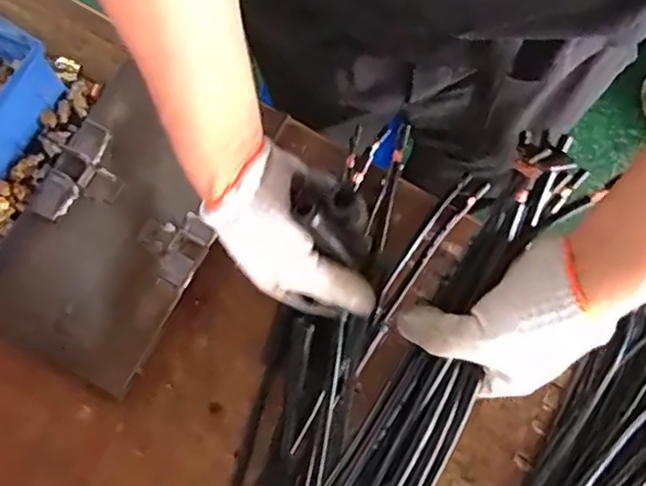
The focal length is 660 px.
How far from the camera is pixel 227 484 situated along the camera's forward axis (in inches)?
22.53

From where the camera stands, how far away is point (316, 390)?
1.842ft

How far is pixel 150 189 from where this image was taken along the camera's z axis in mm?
629

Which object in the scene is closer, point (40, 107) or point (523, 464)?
point (523, 464)

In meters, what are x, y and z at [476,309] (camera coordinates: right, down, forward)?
(0.100, 0.042, 0.432)

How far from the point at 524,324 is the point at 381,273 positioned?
0.404 feet

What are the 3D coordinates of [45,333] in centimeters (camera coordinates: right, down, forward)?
(-24.3, 7.7, 59.7)

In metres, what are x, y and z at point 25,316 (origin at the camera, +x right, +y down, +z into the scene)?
(-0.263, 0.062, 0.602)

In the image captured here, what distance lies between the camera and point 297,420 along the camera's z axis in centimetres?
56.4

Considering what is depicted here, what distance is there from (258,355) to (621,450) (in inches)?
12.06

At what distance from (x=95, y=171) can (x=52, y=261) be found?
92 millimetres

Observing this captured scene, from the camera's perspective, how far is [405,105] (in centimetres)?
65.3

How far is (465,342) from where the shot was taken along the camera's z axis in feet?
1.374

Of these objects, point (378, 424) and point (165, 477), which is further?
point (165, 477)

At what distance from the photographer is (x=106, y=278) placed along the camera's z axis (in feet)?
1.999

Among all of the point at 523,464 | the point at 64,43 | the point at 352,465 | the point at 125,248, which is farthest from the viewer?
the point at 64,43

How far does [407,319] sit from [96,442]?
0.997ft

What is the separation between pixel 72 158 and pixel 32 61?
0.315 feet

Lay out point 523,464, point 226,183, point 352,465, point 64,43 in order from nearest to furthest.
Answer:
point 226,183 < point 352,465 < point 523,464 < point 64,43

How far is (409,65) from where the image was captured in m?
0.579

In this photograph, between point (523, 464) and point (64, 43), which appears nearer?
point (523, 464)

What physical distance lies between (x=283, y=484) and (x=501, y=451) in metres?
0.183

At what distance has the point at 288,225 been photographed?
455 mm
